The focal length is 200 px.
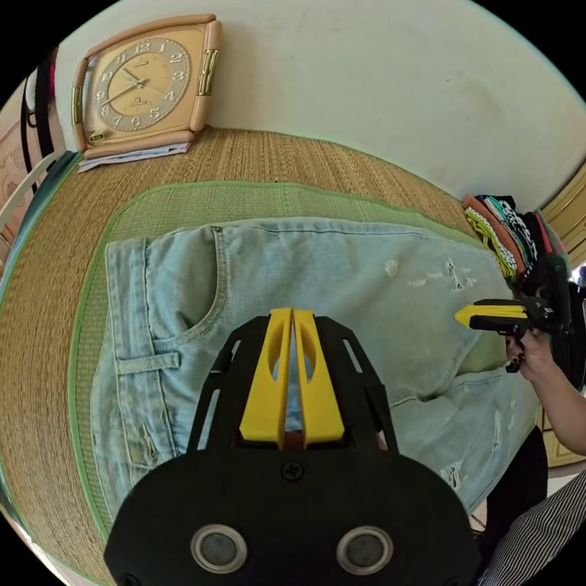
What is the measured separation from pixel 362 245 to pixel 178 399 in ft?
1.001

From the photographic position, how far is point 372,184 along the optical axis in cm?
43.0

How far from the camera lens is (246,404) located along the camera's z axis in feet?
0.211

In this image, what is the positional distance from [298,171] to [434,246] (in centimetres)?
31.7

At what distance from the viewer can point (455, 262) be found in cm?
36.9

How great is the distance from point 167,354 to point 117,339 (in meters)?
0.059

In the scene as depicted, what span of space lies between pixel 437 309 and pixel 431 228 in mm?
243

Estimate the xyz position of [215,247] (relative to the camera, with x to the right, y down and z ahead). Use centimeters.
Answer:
(-8.4, -5.1, 21.0)

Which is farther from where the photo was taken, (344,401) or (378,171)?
(378,171)

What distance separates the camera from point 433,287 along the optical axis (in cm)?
30.9

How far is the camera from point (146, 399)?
13.2 cm

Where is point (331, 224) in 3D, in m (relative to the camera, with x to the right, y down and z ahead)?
(0.057, -0.104, 0.296)

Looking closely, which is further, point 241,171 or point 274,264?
point 241,171

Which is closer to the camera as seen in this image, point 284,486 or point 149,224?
point 284,486

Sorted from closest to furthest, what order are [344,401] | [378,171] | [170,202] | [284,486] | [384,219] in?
[284,486], [344,401], [170,202], [384,219], [378,171]

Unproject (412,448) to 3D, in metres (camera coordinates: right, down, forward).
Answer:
(0.142, 0.177, 0.166)

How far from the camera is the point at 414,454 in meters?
0.164

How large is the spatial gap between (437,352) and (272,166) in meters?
0.434

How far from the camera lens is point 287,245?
0.251 meters

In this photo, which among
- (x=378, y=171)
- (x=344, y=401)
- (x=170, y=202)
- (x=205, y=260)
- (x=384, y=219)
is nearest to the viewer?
(x=344, y=401)

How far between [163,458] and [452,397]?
364 mm

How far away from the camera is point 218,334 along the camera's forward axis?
0.174 meters

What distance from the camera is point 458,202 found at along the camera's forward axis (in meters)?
0.636
